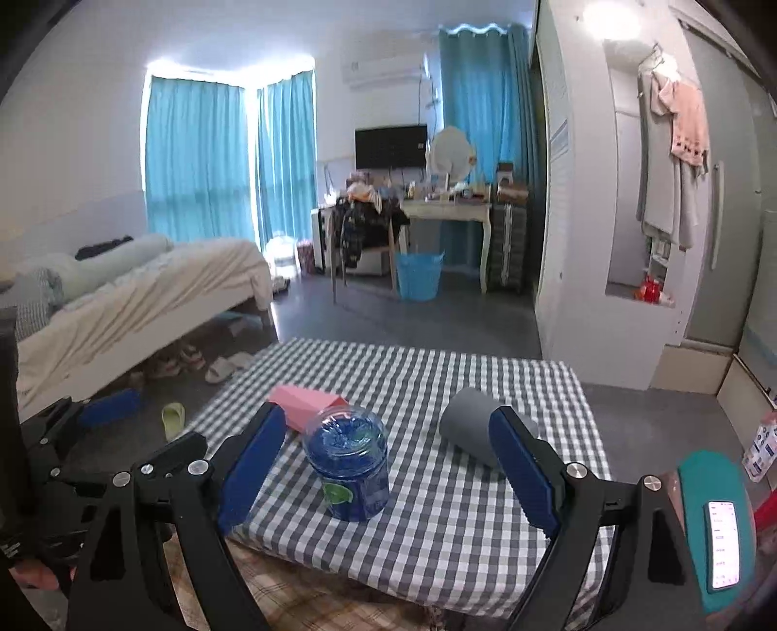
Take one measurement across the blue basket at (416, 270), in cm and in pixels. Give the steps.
True size ≈ 30.3 cm
Edges: (398, 277), (439, 276)
Apparent size = sqrt((439 - 398)^2 + (277 - 276)^2) = 41 px
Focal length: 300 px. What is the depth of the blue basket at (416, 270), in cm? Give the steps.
Distance from the camera = focal length * true size / apparent size = 300 * 30.3 / 41 = 221.7 cm
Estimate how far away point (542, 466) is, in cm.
7.2
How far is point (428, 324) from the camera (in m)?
1.87
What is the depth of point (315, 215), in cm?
273.7
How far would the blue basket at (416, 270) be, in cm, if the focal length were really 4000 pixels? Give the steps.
Distance from the camera = focal length * true size / apparent size = 4000 * 30.3 / 41 = 2956.1 cm
